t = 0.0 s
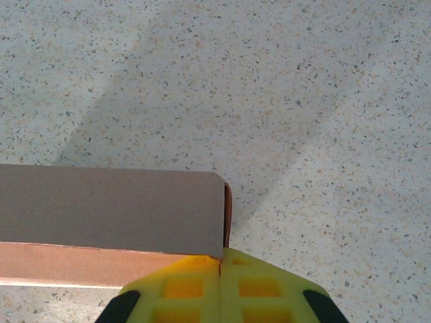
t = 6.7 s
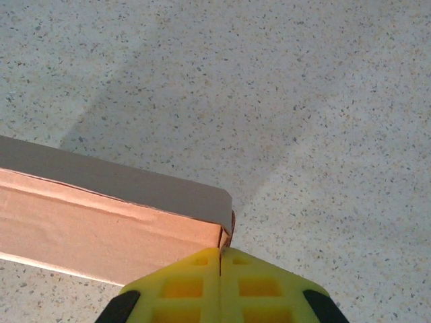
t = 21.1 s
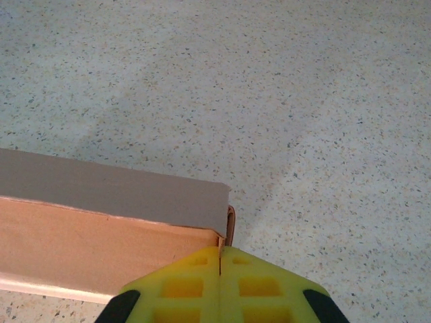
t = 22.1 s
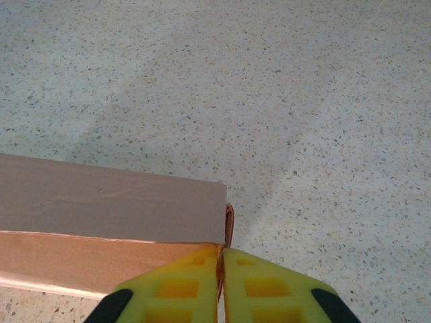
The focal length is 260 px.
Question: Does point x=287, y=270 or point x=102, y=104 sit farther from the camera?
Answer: It would be point x=102, y=104.

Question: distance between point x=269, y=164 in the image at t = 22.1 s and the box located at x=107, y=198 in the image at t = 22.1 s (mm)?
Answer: About 162 millimetres apart.

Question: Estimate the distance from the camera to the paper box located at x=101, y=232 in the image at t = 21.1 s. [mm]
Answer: About 100 millimetres from the camera.

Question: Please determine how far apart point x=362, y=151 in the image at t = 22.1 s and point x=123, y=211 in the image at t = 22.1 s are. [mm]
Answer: It comes to 235 millimetres.

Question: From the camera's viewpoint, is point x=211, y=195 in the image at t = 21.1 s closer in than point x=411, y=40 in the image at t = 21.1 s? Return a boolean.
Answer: true

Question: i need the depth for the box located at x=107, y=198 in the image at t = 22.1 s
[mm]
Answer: Estimated at 102 millimetres.

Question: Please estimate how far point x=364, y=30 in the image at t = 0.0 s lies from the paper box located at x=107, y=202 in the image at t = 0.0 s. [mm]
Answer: 247 millimetres or so.

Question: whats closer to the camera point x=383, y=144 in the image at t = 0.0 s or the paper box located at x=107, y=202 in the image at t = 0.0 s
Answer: The paper box located at x=107, y=202 in the image at t = 0.0 s is closer to the camera.

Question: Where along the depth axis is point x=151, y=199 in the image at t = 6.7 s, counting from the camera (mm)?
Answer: About 117 millimetres.

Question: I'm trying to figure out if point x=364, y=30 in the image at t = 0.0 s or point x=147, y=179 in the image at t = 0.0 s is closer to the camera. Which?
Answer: Should be point x=147, y=179 in the image at t = 0.0 s.

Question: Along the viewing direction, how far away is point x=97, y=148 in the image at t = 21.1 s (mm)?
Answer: 233 millimetres, roughly.

